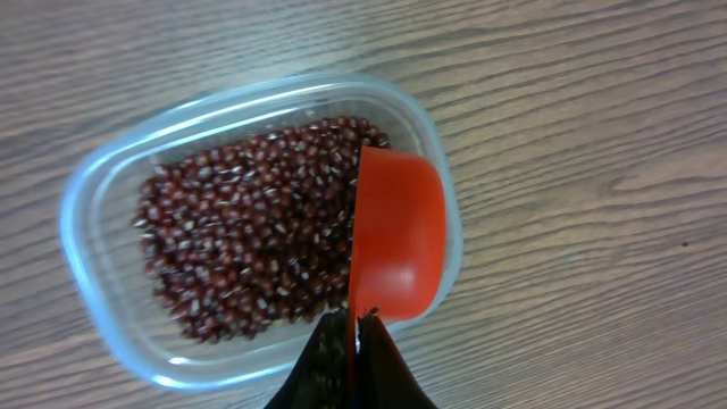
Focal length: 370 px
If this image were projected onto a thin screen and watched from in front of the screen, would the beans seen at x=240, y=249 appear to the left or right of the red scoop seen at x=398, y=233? Left.
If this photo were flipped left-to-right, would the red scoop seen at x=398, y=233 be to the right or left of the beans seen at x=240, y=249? Left.
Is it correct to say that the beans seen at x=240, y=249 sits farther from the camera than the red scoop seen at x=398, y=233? Yes.
